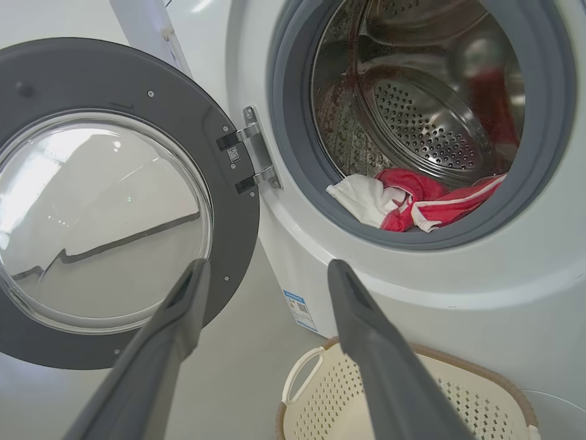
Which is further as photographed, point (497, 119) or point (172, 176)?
point (497, 119)

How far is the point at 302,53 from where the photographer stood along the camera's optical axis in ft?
1.178

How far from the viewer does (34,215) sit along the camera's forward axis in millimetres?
316

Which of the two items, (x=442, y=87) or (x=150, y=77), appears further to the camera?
(x=442, y=87)

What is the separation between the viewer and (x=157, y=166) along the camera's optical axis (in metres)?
0.363

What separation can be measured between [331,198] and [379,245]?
0.309 feet

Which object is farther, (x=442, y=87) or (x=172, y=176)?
(x=442, y=87)

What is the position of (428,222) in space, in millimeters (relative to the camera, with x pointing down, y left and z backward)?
(3, -153, -360)

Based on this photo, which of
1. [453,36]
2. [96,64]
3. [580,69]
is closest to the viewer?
[580,69]

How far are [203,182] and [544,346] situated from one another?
1.377 feet

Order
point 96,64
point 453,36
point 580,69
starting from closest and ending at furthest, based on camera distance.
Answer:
point 580,69, point 96,64, point 453,36

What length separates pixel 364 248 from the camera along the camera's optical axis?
0.433 metres

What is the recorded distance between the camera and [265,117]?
423mm

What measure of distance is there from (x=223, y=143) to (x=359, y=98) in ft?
1.089

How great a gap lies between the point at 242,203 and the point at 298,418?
0.311m

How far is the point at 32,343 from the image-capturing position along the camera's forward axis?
0.325 m

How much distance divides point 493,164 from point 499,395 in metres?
0.386

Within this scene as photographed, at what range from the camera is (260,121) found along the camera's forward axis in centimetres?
43.3

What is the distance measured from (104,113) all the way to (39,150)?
0.084m

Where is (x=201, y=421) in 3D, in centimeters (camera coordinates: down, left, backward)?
(39.1, 17.5, -55.7)

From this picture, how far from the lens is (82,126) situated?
0.317 meters

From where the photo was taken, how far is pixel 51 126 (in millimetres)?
305

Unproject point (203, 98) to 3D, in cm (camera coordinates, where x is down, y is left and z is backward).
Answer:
(-16.1, 11.8, -38.6)
